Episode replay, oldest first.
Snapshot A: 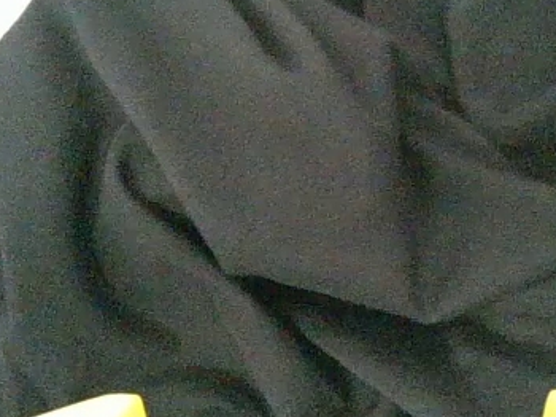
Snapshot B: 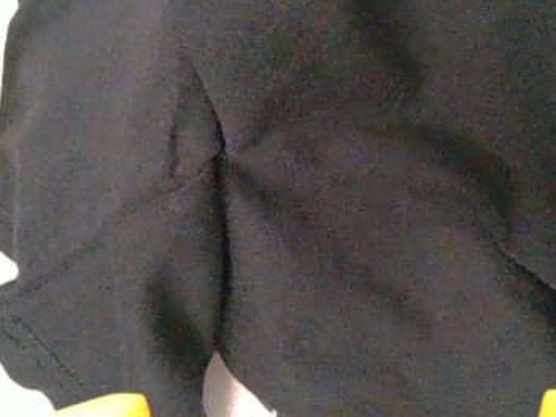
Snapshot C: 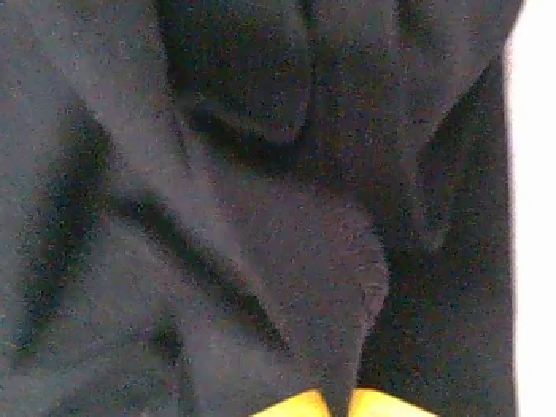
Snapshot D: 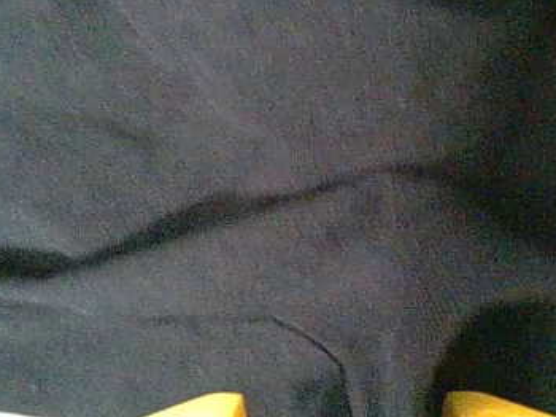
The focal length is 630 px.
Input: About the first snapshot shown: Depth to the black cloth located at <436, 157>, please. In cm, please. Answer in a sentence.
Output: Judging by eye, the black cloth located at <436, 157> is 21.0 cm from the camera.
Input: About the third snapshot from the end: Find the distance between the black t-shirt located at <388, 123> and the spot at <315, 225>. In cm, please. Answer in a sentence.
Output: A straight line from the black t-shirt located at <388, 123> to the spot at <315, 225> would be 3.5 cm long.
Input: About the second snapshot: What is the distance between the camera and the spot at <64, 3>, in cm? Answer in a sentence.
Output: Relative to the camera, the spot at <64, 3> sits at a depth of 19.5 cm.
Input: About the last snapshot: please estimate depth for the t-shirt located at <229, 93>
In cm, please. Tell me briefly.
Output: The depth of the t-shirt located at <229, 93> is 11.5 cm.
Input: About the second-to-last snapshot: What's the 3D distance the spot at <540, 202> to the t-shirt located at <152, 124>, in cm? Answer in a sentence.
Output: A straight line from the spot at <540, 202> to the t-shirt located at <152, 124> would be 9.2 cm long.
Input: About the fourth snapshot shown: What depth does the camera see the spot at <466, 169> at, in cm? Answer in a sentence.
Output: In camera coordinates, the spot at <466, 169> has a depth of 10.6 cm.
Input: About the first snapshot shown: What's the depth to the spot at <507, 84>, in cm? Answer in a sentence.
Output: The z-distance from the camera to the spot at <507, 84> is 21.2 cm.
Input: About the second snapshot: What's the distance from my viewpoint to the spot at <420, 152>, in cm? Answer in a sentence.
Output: The camera sees the spot at <420, 152> at a depth of 16.8 cm.
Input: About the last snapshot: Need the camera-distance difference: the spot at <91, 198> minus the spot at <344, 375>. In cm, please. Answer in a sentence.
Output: How much farther the spot at <91, 198> is than the spot at <344, 375> from the camera: 2.2 cm.
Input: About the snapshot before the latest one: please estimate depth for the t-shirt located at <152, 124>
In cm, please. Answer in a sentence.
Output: Judging by eye, the t-shirt located at <152, 124> is 13.9 cm from the camera.
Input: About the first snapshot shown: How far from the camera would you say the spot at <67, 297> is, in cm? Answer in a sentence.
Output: The spot at <67, 297> lies at roughly 24.2 cm from the camera.
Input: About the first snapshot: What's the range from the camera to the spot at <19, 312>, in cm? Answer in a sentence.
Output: The camera is separated from the spot at <19, 312> by 24.6 cm.
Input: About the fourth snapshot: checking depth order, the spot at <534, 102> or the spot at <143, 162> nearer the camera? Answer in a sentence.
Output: Between the spot at <534, 102> and the spot at <143, 162>, the one closer to the camera is the spot at <534, 102>.
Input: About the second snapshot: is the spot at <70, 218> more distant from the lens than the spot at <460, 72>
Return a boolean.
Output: true
